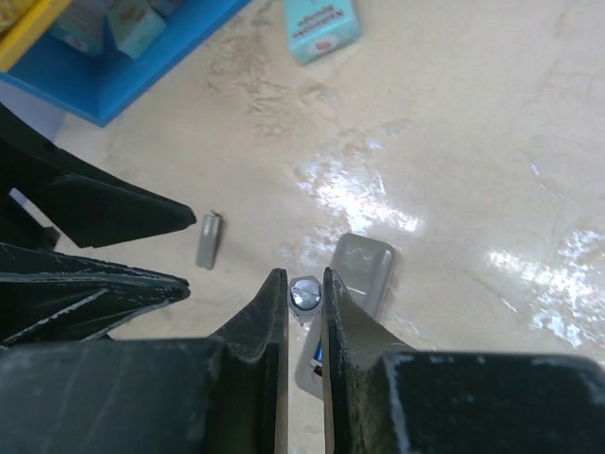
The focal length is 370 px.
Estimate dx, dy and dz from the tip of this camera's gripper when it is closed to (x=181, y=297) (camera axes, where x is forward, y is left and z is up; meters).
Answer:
(0.036, 0.063, -0.014)

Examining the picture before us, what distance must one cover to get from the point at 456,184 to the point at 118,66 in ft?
1.68

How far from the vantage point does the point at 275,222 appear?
0.36 meters

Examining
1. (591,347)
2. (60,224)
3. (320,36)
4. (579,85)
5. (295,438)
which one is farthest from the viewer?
(320,36)

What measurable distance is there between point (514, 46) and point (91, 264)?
0.33 meters

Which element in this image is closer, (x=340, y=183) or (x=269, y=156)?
(x=340, y=183)

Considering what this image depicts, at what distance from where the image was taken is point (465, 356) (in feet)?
0.11

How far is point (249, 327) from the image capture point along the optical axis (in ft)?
0.29

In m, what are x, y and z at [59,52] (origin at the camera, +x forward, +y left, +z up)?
(0.523, 0.358, 0.257)

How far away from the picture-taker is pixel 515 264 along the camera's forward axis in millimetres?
257

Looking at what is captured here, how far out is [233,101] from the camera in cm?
42.7

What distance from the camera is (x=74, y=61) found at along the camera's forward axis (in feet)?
1.77

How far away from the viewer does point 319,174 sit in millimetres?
350

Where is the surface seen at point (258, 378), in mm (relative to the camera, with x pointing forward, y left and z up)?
(52, 7, -20)

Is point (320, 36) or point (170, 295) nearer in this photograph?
point (170, 295)

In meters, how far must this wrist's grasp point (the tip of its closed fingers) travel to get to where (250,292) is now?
0.22

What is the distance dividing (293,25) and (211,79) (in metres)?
0.14

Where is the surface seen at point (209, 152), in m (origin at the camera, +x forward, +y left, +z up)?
(0.427, 0.116, 0.092)

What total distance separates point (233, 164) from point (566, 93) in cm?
30.4

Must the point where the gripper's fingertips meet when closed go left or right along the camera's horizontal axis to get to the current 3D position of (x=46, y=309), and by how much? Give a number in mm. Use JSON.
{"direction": "left", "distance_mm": 117}

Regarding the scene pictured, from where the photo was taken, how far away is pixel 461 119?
297 millimetres

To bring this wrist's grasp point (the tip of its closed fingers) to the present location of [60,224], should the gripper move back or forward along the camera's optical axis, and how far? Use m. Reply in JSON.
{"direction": "forward", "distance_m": 0.056}

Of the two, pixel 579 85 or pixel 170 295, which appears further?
pixel 579 85

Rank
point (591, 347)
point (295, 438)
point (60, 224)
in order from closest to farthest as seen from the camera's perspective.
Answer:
point (60, 224), point (591, 347), point (295, 438)

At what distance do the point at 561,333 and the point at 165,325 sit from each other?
1.185ft

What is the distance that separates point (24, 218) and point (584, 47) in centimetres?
38.4

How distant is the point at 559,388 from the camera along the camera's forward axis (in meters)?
0.03
